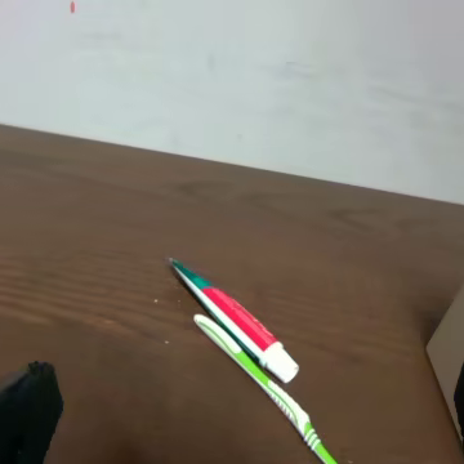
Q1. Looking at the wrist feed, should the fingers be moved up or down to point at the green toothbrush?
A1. down

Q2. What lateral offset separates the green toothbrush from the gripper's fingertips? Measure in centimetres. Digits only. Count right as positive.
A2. 3

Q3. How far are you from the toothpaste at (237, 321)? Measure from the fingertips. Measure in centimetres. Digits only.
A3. 23

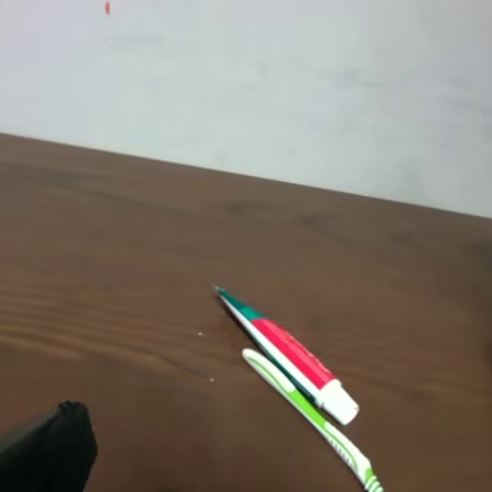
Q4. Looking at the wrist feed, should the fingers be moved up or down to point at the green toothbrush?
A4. down

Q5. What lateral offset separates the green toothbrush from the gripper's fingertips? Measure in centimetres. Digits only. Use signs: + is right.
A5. 3

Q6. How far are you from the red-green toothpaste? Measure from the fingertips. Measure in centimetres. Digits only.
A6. 23

